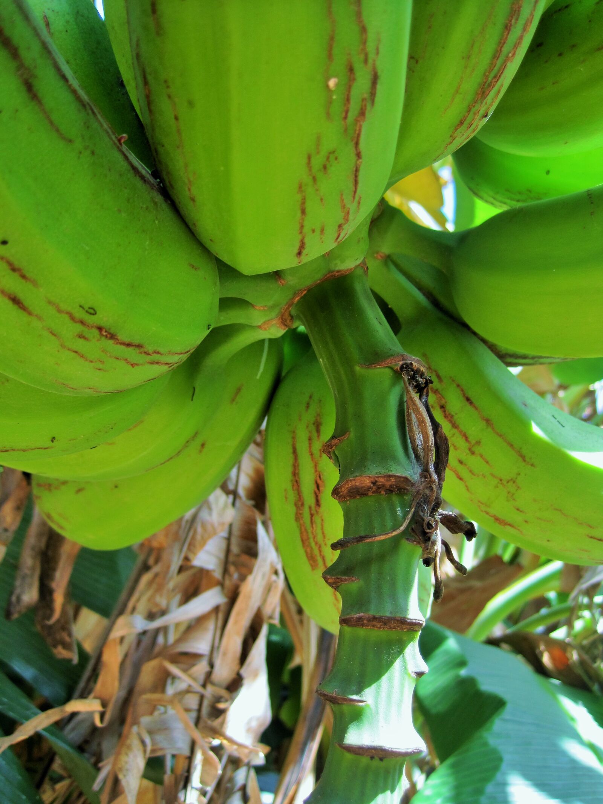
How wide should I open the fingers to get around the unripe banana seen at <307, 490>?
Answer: 3.6 cm
